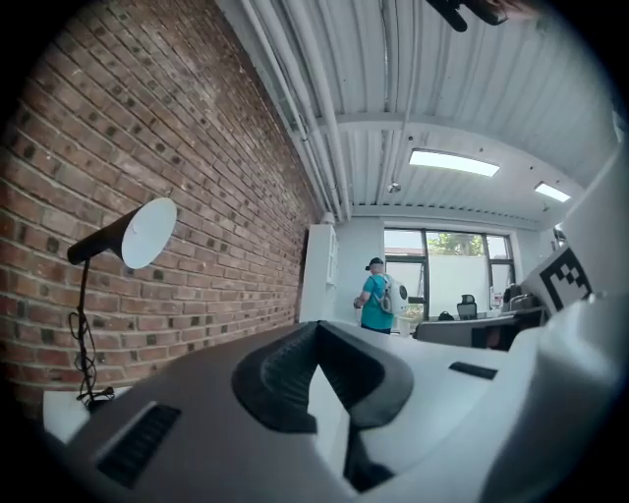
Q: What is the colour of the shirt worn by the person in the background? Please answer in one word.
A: Blue
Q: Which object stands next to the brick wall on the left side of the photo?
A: A desk lamp.
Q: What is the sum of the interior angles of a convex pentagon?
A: The interior angles of a convex pentagon sum to 540 degrees.
Q: In terms of distance to the camera, which is greater: the distant person at pixel x=376, y=300 or the surface at x=403, y=262?
A: The surface at x=403, y=262.
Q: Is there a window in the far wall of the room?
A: Yes, there is.
Q: If you measured straight from the surface at x=315, y=315 to the surface at x=185, y=263 with a ruler, what would you get, in feet?
A: Around 4.1 feet.
